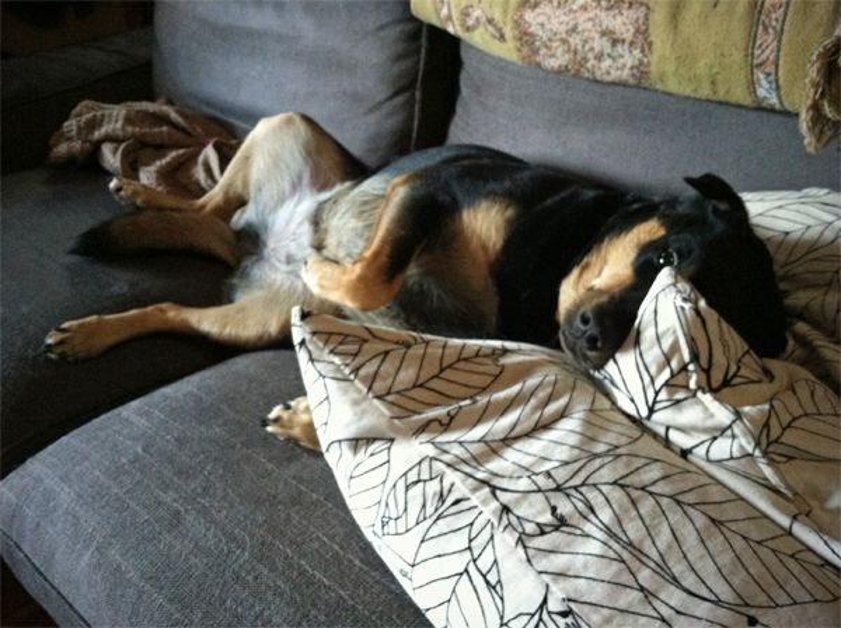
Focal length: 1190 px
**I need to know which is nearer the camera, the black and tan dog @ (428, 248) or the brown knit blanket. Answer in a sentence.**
Measured from the camera, the closer of the black and tan dog @ (428, 248) and the brown knit blanket is the black and tan dog.

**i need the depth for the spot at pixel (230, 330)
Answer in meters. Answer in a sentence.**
The spot at pixel (230, 330) is at a depth of 1.77 meters.

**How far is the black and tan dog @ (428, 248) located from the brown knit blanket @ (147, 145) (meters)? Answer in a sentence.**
The black and tan dog @ (428, 248) and the brown knit blanket @ (147, 145) sit about 0.64 meters from each other.

